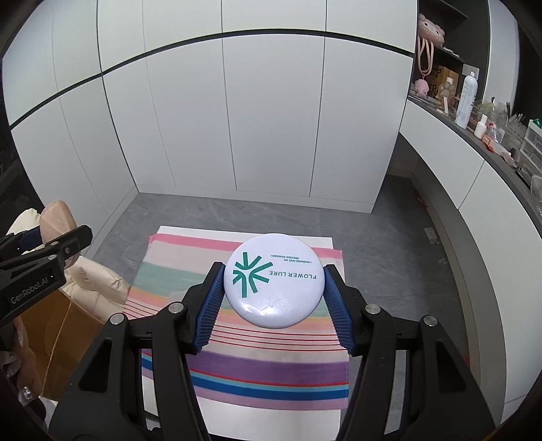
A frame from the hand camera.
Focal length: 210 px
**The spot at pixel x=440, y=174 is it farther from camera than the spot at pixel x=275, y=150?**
no

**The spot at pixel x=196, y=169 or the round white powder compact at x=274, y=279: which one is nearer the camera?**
the round white powder compact at x=274, y=279

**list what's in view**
A round white disc with a green logo, black gripper parts, a striped cloth or mat, grey floor, white panels and a dark shelf with bottles and containers.

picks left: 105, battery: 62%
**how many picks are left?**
105 picks

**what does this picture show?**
A black gripper holds a round white item with a green logo above a striped cloth or mat, in a room with white panels and a grey floor.

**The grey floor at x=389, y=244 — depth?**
about 112.7 cm

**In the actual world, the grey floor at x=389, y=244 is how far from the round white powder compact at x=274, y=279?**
about 125.5 cm

